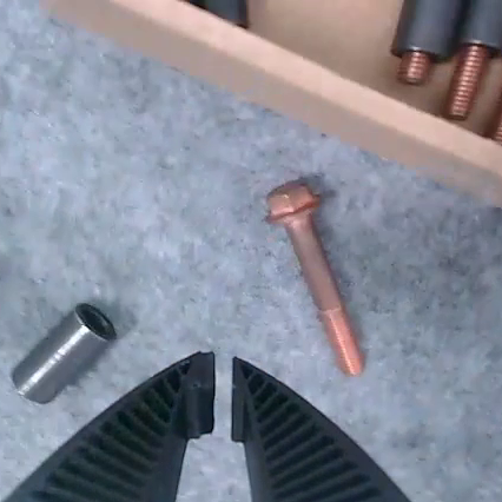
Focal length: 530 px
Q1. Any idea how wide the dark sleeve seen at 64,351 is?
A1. 17mm.

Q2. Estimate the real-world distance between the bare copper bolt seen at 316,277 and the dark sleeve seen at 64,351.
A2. 89mm.

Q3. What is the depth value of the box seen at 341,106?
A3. 119mm.

